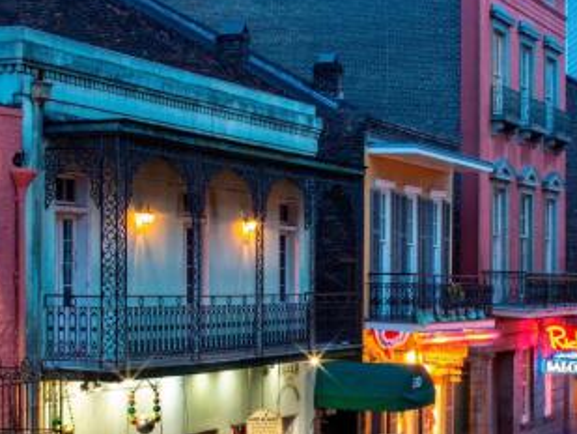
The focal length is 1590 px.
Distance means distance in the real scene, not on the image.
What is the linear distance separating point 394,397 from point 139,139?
8.18 metres

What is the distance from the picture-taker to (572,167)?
47.3 metres

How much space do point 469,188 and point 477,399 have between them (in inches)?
186

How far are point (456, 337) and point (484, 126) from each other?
6597mm

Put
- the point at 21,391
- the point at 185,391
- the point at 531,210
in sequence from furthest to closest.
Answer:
the point at 531,210 > the point at 185,391 > the point at 21,391

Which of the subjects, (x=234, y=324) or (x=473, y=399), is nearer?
(x=234, y=324)

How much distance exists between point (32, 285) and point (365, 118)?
10480 mm

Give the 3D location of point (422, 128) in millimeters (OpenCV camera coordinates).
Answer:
(2996, -1976, 35465)

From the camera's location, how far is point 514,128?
37.4 metres

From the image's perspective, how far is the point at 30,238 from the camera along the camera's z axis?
1860 centimetres

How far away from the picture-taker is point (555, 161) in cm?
4193

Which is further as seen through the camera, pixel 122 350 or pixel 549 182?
pixel 549 182

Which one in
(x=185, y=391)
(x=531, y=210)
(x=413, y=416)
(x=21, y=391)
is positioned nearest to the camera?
(x=21, y=391)

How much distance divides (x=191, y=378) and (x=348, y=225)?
21.4 feet

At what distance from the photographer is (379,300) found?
28.5 metres

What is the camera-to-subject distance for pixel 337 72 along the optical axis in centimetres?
2949

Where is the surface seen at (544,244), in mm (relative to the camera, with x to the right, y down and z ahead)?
(6572, 696, 40858)

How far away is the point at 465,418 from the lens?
113ft

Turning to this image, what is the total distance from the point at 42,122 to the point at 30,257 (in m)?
1.58

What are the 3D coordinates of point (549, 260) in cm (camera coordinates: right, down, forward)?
(681, 114, 4142)

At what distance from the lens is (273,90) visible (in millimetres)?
28271

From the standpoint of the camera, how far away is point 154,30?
26.4m

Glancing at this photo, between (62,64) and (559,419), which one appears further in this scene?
(559,419)
